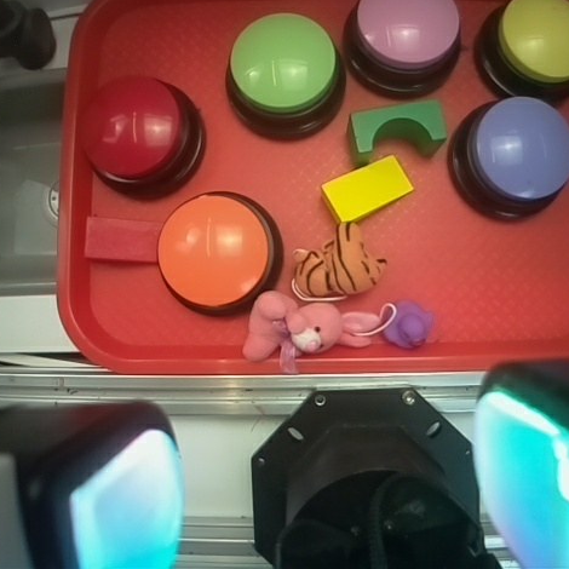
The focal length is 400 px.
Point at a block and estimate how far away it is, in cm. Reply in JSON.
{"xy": [367, 188], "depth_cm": 27.4}
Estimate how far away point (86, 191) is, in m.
0.282
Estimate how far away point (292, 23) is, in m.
0.264
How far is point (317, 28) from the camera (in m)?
0.265
